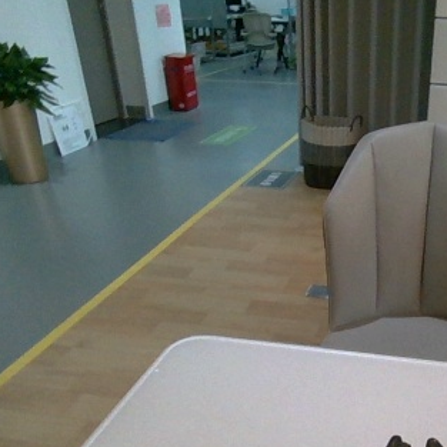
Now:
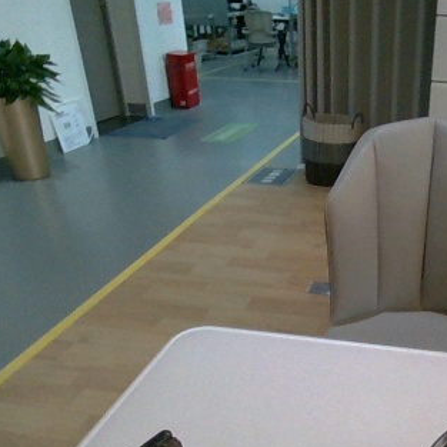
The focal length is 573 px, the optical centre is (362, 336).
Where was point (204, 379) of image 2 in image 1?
[200, 390]
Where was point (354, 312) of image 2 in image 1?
[353, 317]
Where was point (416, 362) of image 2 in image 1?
[415, 371]
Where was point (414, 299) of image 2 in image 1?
[413, 304]
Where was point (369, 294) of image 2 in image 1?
[367, 300]
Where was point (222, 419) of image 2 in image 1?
[217, 431]
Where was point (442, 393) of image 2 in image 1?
[441, 404]
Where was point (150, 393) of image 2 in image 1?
[144, 405]
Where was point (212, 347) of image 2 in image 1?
[207, 357]
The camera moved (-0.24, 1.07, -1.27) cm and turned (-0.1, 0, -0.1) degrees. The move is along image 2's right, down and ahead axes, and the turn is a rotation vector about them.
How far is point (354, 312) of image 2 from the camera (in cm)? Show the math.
Same point in image 1: (353, 317)
Lens distortion: small
Corrected for the turn = (353, 317) rotated by (0.1, 0, 0.1) degrees = (353, 316)
Shift in y = 316 - 312 = 4 px, too small to triangulate
Estimated depth ≈ 145.7 cm
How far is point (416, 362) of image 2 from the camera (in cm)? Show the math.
Same point in image 1: (415, 371)
Lens distortion: small
Corrected for the turn = (415, 371) rotated by (0.1, 0, 0.1) degrees = (415, 370)
Shift in y = 370 - 362 = 8 px, too small to triangulate
Estimated depth ≈ 78.1 cm
